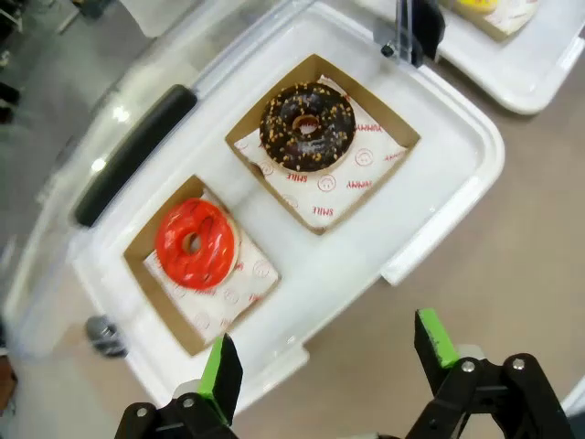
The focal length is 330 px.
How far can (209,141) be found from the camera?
35.0 cm

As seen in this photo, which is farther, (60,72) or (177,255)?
(60,72)

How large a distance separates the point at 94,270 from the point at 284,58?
13.49 inches

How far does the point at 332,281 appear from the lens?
0.993 ft

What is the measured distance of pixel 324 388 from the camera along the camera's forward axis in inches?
11.88

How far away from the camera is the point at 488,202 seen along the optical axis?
0.283 meters

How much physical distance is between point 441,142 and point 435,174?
0.032m

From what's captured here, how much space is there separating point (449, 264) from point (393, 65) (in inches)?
7.98

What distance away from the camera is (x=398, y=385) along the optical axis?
0.937 feet

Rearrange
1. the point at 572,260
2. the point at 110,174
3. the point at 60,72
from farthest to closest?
the point at 60,72
the point at 572,260
the point at 110,174

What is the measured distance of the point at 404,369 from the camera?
0.286m

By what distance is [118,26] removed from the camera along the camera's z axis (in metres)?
1.689

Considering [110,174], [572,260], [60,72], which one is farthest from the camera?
[60,72]

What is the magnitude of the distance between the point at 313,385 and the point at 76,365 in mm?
350

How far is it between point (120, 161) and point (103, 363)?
357 mm

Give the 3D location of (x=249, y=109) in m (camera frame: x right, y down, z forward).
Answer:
(-0.045, -0.124, 0.344)

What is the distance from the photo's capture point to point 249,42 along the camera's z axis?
34.5 centimetres

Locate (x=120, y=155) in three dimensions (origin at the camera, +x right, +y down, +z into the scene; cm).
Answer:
(-8.2, -3.2, 14.1)

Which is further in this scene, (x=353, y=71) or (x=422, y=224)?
(x=353, y=71)

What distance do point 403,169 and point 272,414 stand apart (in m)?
0.282

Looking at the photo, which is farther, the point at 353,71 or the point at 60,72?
the point at 60,72

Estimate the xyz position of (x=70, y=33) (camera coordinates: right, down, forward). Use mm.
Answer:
(-1709, -1470, 1842)

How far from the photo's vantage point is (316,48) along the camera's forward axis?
12.93 inches
